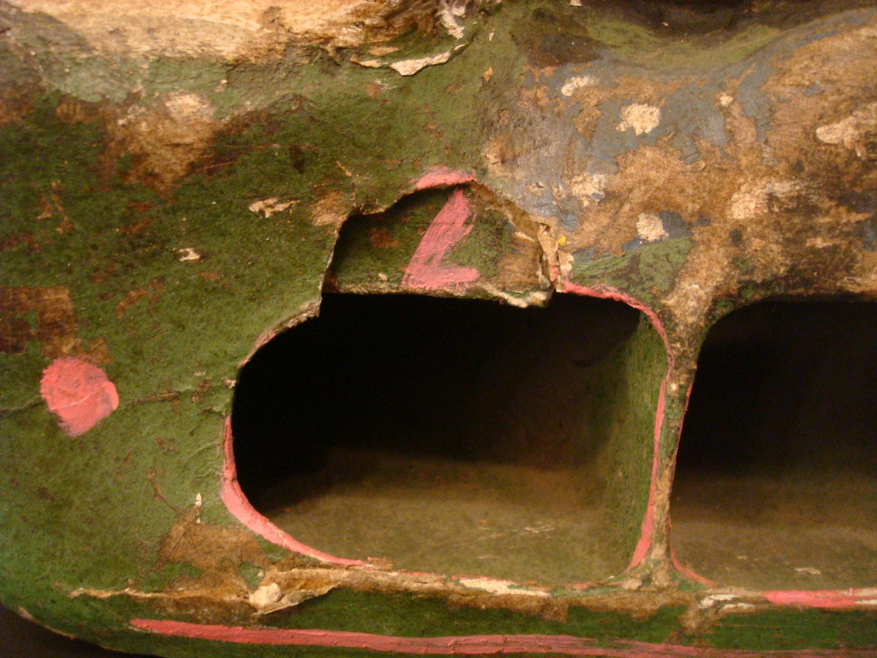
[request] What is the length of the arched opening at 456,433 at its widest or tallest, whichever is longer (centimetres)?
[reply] 7.8
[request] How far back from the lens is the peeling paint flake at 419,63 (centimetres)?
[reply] 17.4
